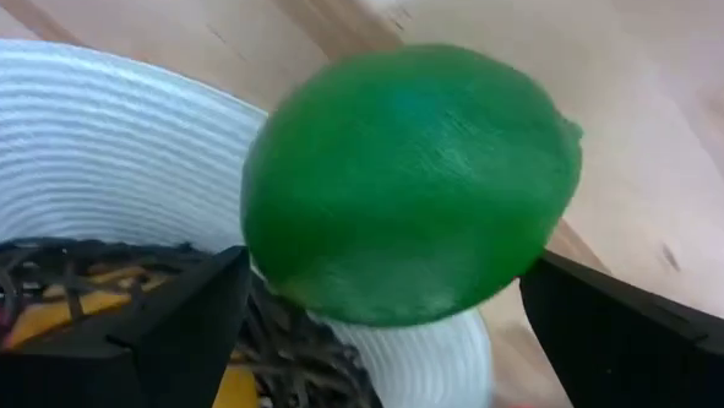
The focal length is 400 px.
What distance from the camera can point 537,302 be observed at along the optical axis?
9.8cm

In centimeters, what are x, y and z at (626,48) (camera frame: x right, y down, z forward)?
(7.5, -4.4, 11.3)

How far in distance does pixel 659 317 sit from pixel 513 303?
0.12 metres

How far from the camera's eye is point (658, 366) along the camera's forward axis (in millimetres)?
65

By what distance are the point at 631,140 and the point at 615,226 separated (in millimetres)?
36

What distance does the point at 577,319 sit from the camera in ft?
0.28

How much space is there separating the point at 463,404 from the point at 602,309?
15.9cm

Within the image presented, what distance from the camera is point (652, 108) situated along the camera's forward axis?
0.12 meters

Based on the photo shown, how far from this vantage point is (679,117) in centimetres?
12.2

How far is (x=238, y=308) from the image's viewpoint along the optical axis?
0.322ft

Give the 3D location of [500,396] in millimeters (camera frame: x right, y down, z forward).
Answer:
(75, 104, 217)

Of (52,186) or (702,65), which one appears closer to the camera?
(702,65)

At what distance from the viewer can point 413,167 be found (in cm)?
8.0

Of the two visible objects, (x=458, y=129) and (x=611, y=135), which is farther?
(x=611, y=135)

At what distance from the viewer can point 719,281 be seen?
15.7 centimetres

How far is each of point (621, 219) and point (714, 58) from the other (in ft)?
0.19

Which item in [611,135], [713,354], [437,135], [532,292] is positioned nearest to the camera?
[713,354]

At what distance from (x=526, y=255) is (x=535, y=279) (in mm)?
11

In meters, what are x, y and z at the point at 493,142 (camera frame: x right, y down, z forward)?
(0.026, -0.012, 0.080)

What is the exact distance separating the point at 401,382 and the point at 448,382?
0.079 ft

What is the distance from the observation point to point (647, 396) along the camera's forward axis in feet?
0.22

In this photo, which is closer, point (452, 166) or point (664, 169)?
point (452, 166)

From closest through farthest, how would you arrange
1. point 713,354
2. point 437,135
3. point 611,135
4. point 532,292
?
1. point 713,354
2. point 437,135
3. point 532,292
4. point 611,135
